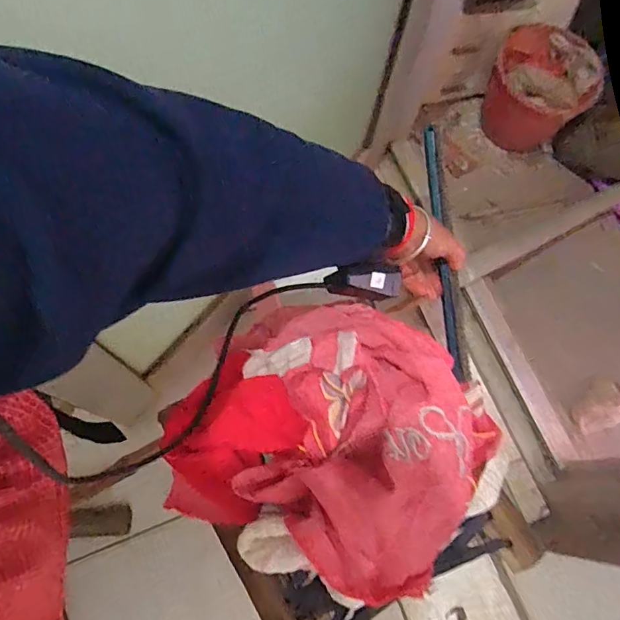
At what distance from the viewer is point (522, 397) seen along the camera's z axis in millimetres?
710

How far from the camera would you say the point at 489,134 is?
98.8 cm

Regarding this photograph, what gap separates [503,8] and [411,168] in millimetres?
354

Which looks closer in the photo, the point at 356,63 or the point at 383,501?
the point at 383,501

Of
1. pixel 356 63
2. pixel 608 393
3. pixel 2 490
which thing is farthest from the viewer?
pixel 608 393

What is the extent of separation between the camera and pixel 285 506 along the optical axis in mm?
359

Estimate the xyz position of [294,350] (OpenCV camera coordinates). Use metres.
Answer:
(-0.013, 0.033, 0.383)

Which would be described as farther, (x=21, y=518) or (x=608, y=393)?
(x=608, y=393)

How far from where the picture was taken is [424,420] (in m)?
0.34

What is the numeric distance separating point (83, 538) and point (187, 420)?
0.35 m

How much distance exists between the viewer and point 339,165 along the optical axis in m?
0.34

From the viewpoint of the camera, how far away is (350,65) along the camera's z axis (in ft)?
1.94

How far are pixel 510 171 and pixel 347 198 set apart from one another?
30.24 inches

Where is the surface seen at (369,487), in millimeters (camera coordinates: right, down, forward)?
(40, 120, 318)

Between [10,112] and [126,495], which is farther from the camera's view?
[126,495]

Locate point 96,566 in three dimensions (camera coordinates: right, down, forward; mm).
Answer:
(-278, 333, 610)

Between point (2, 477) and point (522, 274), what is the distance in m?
0.87

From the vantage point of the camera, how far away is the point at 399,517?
1.039 feet

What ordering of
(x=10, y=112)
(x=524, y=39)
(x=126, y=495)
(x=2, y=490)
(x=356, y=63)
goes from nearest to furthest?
(x=10, y=112) → (x=2, y=490) → (x=356, y=63) → (x=126, y=495) → (x=524, y=39)

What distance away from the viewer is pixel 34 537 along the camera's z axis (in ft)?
1.08

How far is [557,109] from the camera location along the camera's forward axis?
0.89m

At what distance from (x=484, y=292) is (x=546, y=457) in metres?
0.26

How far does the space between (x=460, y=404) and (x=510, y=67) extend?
81.4 centimetres
